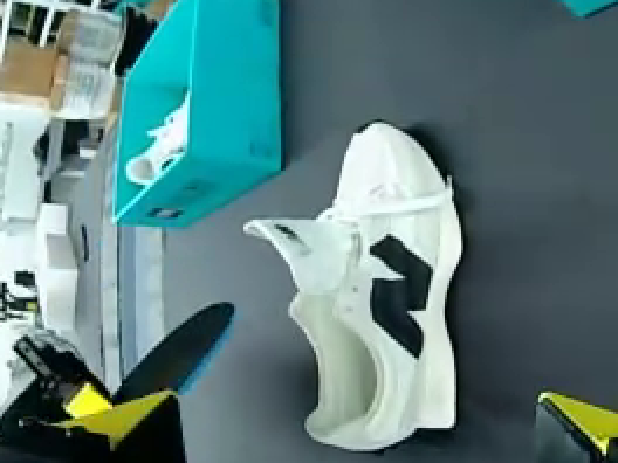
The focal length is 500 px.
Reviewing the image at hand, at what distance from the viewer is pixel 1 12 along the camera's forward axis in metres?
3.710

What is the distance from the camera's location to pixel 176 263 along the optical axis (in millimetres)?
946

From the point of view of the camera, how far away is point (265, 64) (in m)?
0.670

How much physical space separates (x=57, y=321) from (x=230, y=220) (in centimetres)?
165.5

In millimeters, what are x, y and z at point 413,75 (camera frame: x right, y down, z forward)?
(103, -157, 470)

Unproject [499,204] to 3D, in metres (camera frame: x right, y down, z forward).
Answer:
(0.155, -0.022, 0.380)

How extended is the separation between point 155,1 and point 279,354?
3.656 m

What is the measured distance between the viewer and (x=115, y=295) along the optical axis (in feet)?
4.524

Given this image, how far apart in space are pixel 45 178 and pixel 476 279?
444.8cm

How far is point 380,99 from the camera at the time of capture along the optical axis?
20.00 inches

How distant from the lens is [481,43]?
0.404 meters

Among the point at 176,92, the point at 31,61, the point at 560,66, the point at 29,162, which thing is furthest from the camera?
the point at 29,162

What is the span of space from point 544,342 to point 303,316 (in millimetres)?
195

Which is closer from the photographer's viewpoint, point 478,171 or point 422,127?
point 478,171

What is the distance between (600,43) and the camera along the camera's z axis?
307 millimetres

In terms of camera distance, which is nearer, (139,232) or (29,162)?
(139,232)

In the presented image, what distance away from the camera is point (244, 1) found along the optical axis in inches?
26.44

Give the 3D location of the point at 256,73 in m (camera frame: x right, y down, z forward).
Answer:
(-0.076, -0.218, 0.655)

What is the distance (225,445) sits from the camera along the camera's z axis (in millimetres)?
742

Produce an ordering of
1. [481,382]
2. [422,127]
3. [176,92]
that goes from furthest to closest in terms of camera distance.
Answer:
1. [176,92]
2. [422,127]
3. [481,382]

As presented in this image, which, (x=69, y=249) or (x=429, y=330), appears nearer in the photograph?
(x=429, y=330)

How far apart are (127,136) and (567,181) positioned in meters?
0.802

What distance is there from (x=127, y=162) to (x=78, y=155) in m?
2.784
